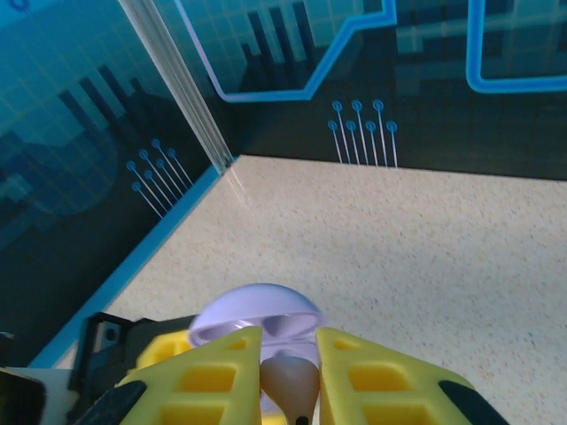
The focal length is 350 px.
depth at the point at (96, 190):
641 millimetres
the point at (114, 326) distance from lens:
169 millimetres
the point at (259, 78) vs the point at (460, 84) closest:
The point at (460, 84)
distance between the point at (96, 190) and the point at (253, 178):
306 millimetres
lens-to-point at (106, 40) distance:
612 millimetres
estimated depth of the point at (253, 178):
751 millimetres
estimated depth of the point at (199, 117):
783 millimetres
